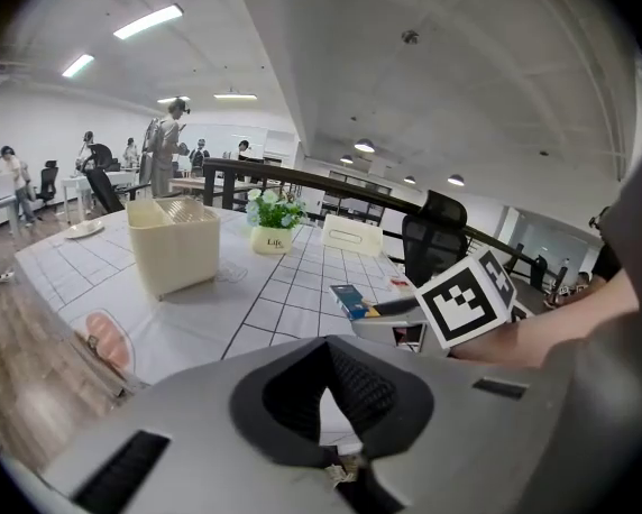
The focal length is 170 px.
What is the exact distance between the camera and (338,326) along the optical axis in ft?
0.923

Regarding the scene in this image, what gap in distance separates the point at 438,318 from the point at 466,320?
0.025 metres

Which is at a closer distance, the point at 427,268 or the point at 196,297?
the point at 196,297

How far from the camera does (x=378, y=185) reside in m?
5.818

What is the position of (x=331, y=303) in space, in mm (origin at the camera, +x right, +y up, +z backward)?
(22, -94, -336)

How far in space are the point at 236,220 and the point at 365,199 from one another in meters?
0.707

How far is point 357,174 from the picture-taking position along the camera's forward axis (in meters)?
5.723

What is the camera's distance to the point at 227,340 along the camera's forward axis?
0.200 metres

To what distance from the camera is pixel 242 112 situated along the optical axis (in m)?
3.409

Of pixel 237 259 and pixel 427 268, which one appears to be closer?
pixel 237 259

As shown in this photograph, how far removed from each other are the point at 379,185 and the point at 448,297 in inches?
260.38

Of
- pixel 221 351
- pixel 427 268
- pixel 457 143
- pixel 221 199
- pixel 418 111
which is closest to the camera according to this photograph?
pixel 221 351

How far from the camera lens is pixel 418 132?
320.2cm

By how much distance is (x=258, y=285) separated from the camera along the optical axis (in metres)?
0.327

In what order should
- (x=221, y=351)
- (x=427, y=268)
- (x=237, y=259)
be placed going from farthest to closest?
(x=427, y=268) > (x=237, y=259) > (x=221, y=351)

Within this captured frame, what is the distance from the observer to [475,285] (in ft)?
0.369

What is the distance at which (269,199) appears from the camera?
37.5 centimetres

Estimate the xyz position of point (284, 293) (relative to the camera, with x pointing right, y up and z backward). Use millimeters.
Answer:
(-72, -73, -328)

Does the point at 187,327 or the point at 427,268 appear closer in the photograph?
the point at 187,327

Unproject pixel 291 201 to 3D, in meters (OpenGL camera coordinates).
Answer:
(-0.078, 0.148, -0.433)

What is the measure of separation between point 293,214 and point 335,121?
4.618 meters

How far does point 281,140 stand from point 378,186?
371.2cm

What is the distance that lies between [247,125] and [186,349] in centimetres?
543.1
